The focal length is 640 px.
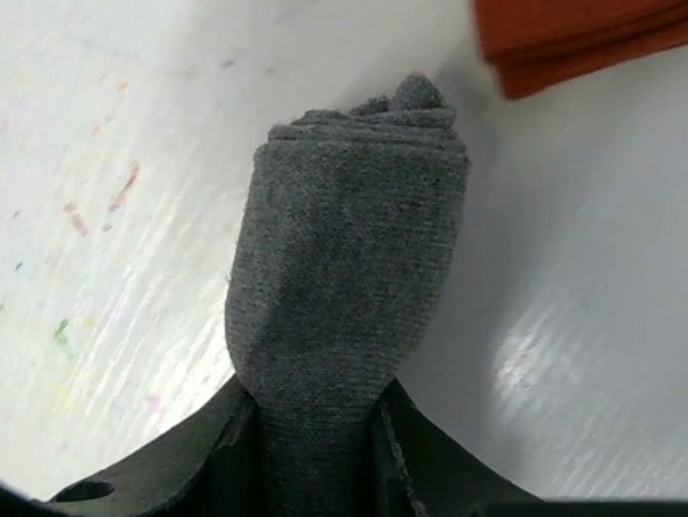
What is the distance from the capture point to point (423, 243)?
0.374 feet

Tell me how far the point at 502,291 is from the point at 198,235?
2.93 inches

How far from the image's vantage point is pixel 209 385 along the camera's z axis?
0.163 m

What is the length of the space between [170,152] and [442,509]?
0.115 meters

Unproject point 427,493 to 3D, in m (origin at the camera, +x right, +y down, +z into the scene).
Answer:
(0.010, 0.028, 0.074)

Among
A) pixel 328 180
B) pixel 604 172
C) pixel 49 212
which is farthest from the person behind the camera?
pixel 49 212

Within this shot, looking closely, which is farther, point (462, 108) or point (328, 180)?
point (462, 108)

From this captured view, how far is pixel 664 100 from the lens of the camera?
5.34 inches

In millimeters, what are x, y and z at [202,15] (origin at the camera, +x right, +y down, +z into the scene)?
(-32, -55, 149)

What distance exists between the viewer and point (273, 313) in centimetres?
11.1

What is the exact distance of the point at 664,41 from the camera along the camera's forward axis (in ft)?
0.404

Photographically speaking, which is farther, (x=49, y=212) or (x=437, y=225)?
(x=49, y=212)

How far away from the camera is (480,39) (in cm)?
13.1

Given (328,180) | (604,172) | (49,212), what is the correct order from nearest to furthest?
(328,180), (604,172), (49,212)

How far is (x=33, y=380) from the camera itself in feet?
0.562

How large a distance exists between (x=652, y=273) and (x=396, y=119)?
7.0 cm

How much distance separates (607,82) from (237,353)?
3.75 inches

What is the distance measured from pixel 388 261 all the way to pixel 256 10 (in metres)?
0.072

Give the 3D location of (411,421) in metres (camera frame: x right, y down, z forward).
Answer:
(0.011, 0.027, 0.103)

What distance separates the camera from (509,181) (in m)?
0.143

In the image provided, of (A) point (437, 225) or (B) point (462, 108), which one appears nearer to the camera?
(A) point (437, 225)

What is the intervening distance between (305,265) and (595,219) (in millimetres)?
70

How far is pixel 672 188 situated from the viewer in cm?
13.8
